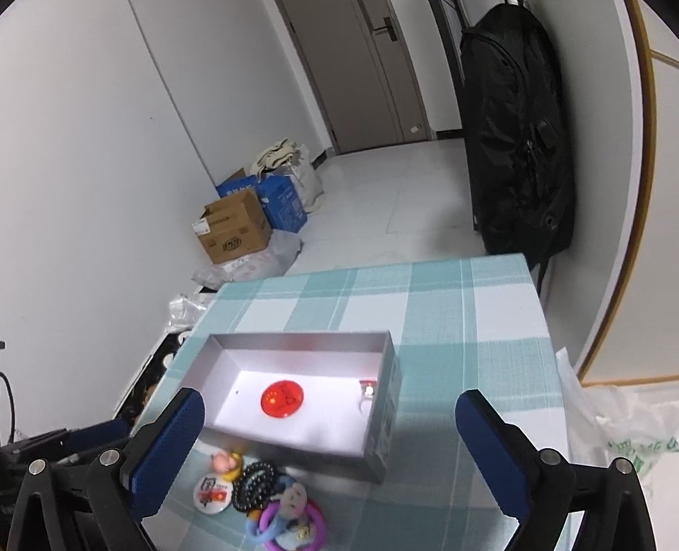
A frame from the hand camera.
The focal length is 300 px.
(1) Can you tell me which is farther away, the point at (x=116, y=254) or the point at (x=193, y=510)?
Solution: The point at (x=116, y=254).
(2) The point at (x=535, y=121) is how far from the grey box @ (x=381, y=448)? Measure in m.
Solution: 0.423m.
(3) Would you say the point at (x=433, y=156) lies more than 0.78m from where the camera is? Write 1 for yes and 0 for no.
Solution: 1
(4) Which of the point at (x=397, y=341) and the grey box @ (x=381, y=448) is the camera farther from?
Solution: The point at (x=397, y=341).
(5) Tell me the depth offset from the point at (x=535, y=121) to the point at (x=387, y=113). Measure in m.
Solution: 1.879m.
(6) At what distance from the camera does the point at (x=341, y=134) appear? Measure in m.
Solution: 2.418m.
(7) what is distance between the point at (x=341, y=134) and the point at (x=116, y=254)
Measure in m.
Solution: 2.079m.
